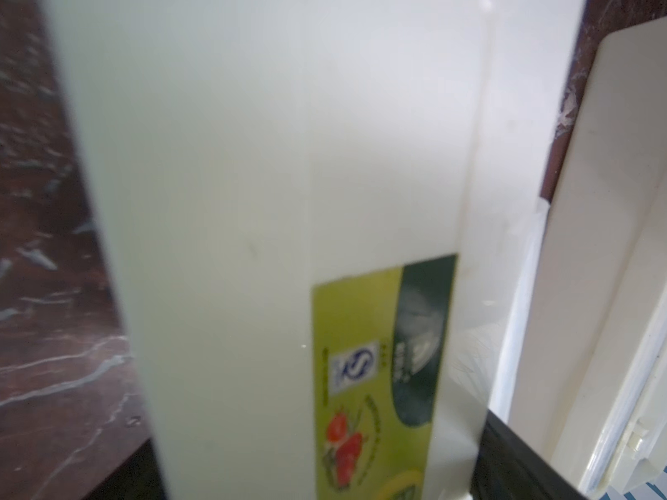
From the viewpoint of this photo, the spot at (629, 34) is 7.3 in away.
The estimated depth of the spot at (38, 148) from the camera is 3.3 in.
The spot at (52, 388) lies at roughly 4.1 in from the camera.
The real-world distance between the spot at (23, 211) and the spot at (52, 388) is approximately 2.5 in.
